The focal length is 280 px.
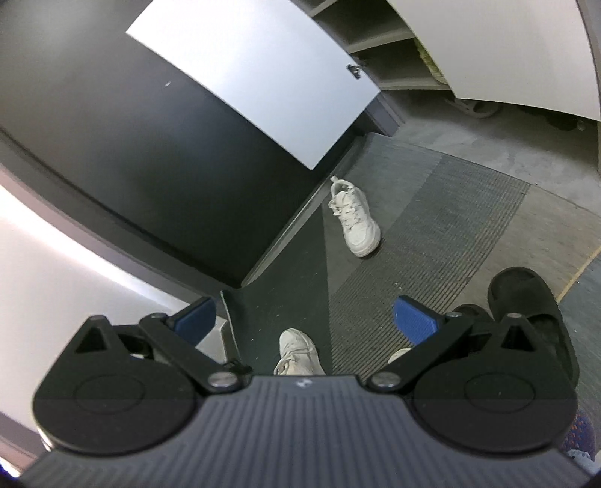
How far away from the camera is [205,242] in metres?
1.120

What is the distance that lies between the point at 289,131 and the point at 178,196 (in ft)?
1.662

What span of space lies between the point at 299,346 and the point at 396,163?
2.139ft

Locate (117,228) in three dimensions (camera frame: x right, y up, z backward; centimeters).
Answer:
(-72.4, 2.9, -89.4)

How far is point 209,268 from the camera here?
46.10 inches

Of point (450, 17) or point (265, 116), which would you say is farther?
point (265, 116)

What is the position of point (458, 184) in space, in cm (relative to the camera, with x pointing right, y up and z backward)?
(40.8, 13.8, -66.0)

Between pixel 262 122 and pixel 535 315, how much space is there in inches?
33.64

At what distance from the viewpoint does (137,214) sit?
0.977 m

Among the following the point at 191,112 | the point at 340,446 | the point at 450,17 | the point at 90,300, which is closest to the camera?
the point at 340,446

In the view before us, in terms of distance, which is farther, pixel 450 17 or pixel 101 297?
pixel 101 297

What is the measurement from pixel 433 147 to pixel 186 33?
847 millimetres

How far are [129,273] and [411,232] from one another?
0.937m

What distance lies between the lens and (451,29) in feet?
1.205

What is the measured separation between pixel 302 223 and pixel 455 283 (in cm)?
69.3

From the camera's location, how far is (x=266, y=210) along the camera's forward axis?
3.776 ft

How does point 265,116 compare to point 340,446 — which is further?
point 265,116

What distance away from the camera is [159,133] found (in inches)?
35.00

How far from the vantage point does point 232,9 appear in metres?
0.609

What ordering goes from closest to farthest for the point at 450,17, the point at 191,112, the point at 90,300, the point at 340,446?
the point at 340,446 < the point at 450,17 < the point at 90,300 < the point at 191,112

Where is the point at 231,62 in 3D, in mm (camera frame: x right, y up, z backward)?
(-222, 520, -694)

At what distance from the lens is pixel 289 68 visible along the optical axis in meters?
0.755

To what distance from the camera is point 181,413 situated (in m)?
0.043
